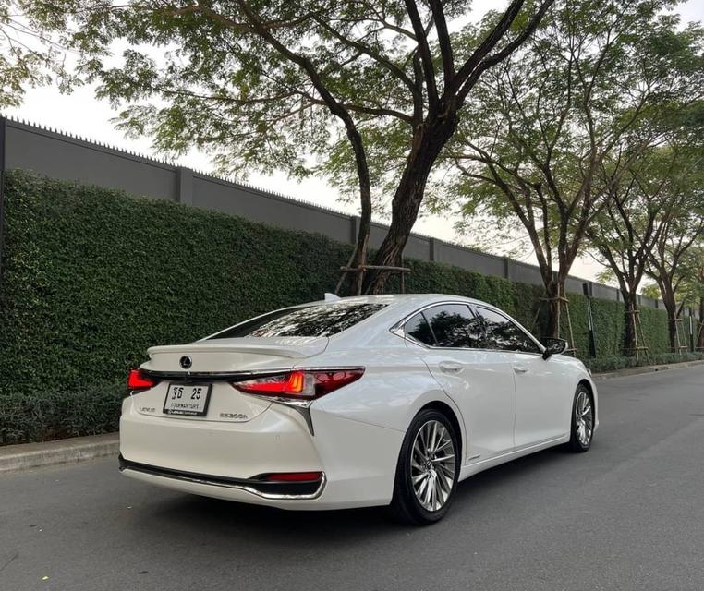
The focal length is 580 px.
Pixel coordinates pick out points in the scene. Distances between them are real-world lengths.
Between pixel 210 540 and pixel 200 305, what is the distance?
544 centimetres

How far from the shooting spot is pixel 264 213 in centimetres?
1119

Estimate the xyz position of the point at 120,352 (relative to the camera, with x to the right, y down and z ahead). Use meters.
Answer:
(-2.98, 0.73, 7.51)

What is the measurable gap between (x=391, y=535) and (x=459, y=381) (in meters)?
1.16

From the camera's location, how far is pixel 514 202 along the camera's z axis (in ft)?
57.1

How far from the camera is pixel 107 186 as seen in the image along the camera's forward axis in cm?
885

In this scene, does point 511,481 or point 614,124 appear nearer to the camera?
point 511,481

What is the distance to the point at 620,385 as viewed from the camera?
15305 millimetres

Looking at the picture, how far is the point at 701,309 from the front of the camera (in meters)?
41.4

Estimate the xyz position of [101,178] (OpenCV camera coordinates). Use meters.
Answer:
(-3.80, -1.77, 8.82)

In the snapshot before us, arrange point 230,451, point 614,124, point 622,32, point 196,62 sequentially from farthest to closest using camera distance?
point 614,124
point 622,32
point 196,62
point 230,451

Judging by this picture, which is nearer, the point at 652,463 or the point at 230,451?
the point at 230,451

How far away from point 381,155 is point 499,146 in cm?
348

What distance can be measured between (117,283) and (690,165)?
60.0 ft

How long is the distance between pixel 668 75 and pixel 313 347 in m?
14.9

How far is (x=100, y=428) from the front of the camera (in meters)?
6.52

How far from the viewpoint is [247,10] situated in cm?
912

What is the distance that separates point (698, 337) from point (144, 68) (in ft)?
140

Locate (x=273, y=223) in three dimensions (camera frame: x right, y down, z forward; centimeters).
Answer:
(-142, -129, 1049)

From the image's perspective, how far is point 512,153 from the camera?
15812 mm

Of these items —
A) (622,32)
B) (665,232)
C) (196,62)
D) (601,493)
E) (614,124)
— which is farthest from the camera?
(665,232)

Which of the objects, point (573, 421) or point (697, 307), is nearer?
point (573, 421)

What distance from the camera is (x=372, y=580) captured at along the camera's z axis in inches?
117
